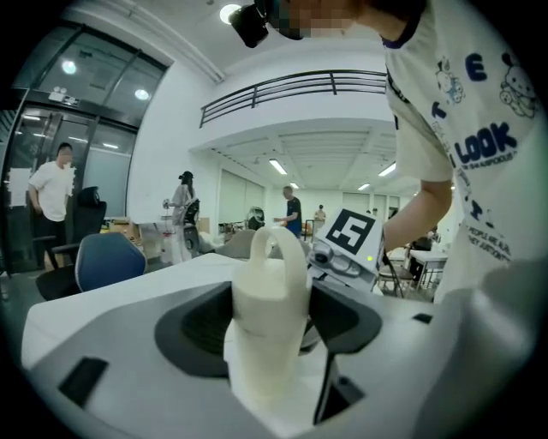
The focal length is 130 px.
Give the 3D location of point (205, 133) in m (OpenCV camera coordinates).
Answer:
(-1.509, -1.927, 2.378)

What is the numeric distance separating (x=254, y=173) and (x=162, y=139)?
151.08 inches

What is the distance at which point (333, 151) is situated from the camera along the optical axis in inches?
113.99

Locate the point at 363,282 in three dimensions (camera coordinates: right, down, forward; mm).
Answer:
(113, 79, 131)

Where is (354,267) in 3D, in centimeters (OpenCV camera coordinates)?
(10.2, 6.0, 13.9)

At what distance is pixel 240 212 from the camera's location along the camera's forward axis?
5.003 m

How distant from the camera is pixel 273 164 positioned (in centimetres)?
335.8

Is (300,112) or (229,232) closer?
(300,112)

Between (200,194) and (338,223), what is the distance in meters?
3.623

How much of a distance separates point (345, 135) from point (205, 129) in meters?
3.023

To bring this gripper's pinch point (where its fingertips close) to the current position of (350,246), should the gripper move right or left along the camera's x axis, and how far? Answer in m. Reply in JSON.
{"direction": "right", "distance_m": 0.087}

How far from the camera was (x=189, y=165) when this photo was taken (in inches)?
106.21

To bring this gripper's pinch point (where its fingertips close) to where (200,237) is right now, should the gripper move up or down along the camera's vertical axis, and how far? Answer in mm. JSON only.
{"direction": "down", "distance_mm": 357}

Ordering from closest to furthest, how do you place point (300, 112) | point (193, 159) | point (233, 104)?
point (300, 112)
point (233, 104)
point (193, 159)

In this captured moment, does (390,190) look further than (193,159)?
Yes

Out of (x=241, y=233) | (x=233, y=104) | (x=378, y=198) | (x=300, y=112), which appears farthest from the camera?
(x=378, y=198)

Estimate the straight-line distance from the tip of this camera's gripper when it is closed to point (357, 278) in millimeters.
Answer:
105

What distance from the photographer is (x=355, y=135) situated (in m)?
2.095

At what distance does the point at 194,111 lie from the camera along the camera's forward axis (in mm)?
2416

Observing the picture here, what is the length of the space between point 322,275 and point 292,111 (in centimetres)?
238.8

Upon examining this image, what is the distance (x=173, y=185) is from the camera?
2.392 m

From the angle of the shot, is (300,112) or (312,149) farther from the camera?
(312,149)

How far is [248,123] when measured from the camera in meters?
1.979

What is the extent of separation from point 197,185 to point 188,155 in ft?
2.559

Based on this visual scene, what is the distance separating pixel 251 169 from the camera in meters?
4.904

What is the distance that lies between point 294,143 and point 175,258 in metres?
3.473

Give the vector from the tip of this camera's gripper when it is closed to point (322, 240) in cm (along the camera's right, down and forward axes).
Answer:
(6.2, -2.3, 6.3)
